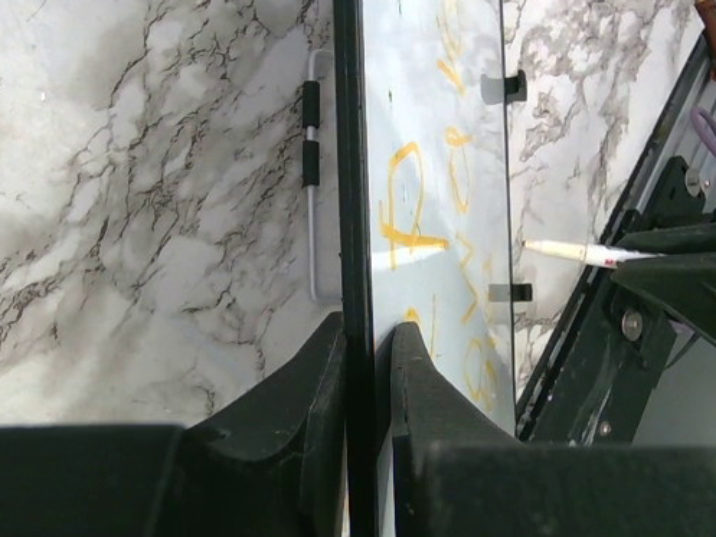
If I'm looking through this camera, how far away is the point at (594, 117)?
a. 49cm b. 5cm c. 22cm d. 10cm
a.
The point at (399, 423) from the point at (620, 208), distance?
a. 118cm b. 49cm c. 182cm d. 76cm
b.
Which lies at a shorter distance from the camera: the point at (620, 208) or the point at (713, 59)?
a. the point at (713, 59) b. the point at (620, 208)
b.
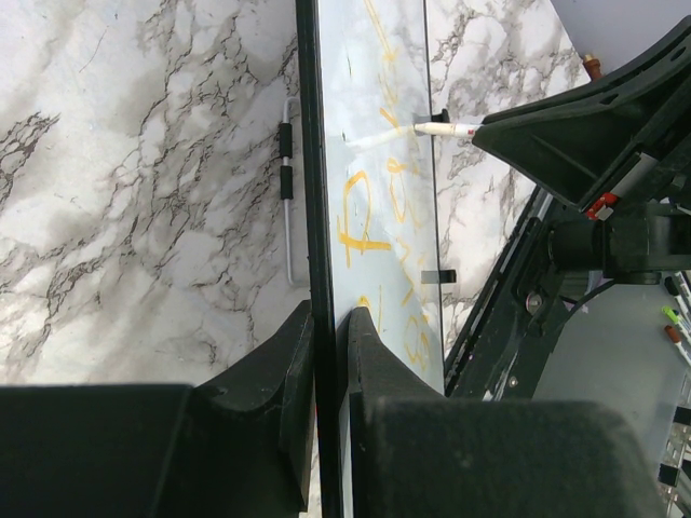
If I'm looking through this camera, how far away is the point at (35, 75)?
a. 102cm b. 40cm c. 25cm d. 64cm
c.
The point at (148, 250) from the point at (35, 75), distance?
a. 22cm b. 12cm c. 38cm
b.
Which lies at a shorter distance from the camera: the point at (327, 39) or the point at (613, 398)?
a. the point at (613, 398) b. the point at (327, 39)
b.
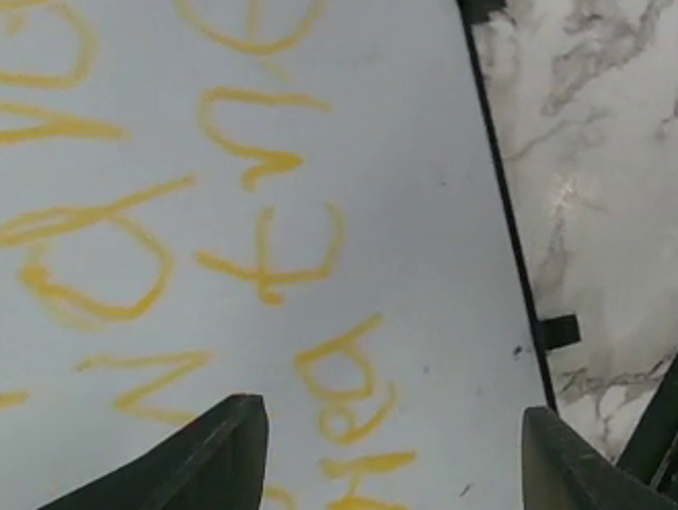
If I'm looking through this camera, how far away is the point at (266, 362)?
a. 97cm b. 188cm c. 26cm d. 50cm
c.
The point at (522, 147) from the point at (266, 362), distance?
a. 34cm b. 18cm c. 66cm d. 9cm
b.
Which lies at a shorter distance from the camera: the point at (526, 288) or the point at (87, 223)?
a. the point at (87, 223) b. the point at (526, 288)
a.
